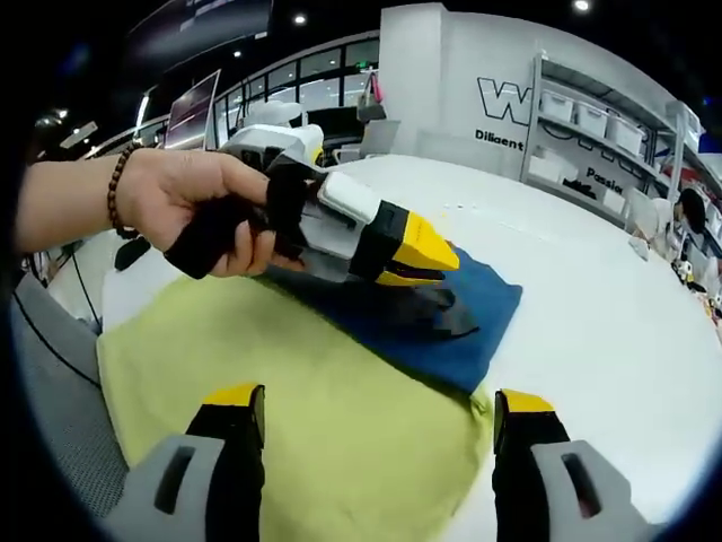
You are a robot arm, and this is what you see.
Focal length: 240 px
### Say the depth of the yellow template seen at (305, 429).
12.1 centimeters

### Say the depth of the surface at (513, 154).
188.3 centimeters

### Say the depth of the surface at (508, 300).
21.0 centimeters

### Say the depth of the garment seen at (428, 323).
18.8 centimeters

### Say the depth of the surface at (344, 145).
213.2 centimeters

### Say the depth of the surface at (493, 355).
15.7 centimeters

